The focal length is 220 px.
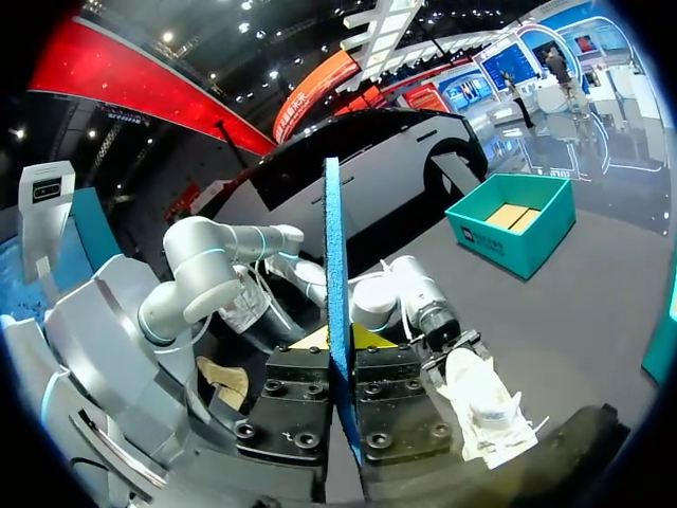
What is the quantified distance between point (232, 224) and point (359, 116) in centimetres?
205.7

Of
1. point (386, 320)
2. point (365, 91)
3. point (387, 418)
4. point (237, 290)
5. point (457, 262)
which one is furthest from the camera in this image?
point (365, 91)

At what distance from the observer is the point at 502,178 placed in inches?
26.30

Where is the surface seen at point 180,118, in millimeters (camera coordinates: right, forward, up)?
(-4065, 3833, 3154)

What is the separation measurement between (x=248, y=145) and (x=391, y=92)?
451.7 cm

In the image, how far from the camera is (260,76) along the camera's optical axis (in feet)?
15.142

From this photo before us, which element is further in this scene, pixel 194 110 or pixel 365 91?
pixel 365 91

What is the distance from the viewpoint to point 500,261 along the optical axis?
518 mm

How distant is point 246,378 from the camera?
1.504 m

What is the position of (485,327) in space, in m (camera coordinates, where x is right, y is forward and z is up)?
(0.326, 0.415, -0.191)

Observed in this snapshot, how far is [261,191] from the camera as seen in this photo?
2.587m

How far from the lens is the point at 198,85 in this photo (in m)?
3.616

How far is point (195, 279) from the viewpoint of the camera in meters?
0.349

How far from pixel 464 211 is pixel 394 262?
1.271ft

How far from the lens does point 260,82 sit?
481.9 centimetres

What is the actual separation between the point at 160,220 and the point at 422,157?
6922mm

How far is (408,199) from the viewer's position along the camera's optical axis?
269.1 cm

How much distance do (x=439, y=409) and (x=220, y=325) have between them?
355.7 centimetres

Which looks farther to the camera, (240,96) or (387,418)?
(240,96)

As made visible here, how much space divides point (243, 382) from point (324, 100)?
6.641 meters

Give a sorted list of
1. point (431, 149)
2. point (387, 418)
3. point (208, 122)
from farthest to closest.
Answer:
point (208, 122) > point (431, 149) > point (387, 418)

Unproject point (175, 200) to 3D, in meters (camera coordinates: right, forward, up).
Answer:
(-4.890, 5.110, 1.272)

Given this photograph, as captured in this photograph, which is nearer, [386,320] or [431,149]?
[386,320]
